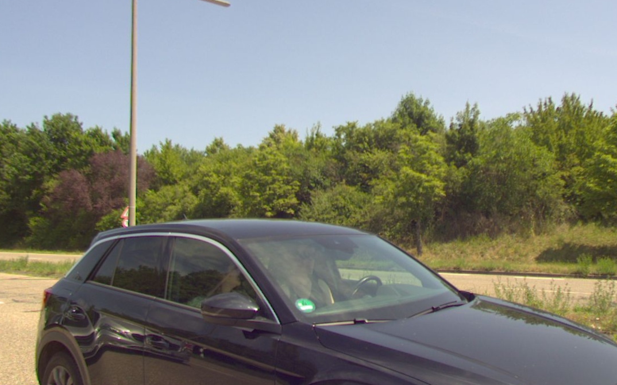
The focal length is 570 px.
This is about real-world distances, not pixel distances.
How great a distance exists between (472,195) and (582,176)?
6.04 metres

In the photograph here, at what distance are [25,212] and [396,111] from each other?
131 feet

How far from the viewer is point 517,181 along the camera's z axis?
28.0m

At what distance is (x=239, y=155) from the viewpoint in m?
44.9

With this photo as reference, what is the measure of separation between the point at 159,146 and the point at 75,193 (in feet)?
25.1

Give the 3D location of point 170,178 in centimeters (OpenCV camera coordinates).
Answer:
(-1162, -116, 4948)

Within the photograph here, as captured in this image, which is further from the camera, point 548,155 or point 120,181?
point 120,181

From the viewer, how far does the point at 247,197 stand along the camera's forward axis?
1356 inches

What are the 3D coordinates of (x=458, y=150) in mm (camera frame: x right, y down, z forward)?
(8458, -2297, 31932)

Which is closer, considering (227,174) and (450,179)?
(450,179)

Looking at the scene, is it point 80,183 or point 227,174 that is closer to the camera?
point 227,174

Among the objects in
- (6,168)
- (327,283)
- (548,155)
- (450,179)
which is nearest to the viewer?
(327,283)

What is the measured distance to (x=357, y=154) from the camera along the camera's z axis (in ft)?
119

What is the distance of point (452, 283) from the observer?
357 cm

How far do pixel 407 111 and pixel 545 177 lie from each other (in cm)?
1344

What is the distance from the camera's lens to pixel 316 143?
137 ft

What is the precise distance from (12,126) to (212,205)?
38182 millimetres

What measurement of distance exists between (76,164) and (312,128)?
22191mm

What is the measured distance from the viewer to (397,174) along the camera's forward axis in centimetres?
3224

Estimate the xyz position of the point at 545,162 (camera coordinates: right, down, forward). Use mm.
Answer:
(12049, -1501, 28638)

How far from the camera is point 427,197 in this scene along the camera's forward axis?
88.2 ft

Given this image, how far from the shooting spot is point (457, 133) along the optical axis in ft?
102

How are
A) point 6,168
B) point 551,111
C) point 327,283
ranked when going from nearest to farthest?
point 327,283, point 551,111, point 6,168
